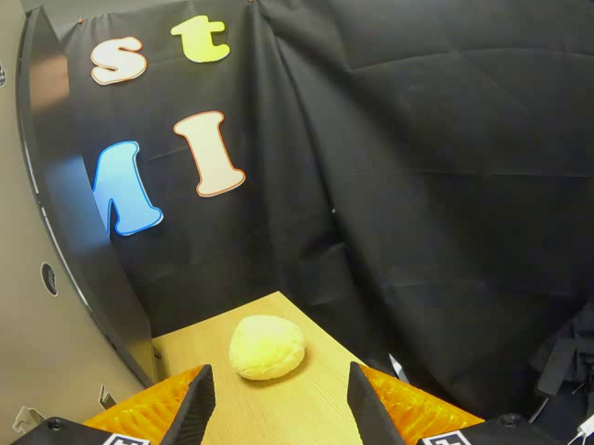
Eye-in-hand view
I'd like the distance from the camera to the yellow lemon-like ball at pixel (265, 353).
The yellow lemon-like ball at pixel (265, 353) sits about 55.5 cm away.
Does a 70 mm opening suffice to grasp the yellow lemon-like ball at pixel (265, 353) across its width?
No.
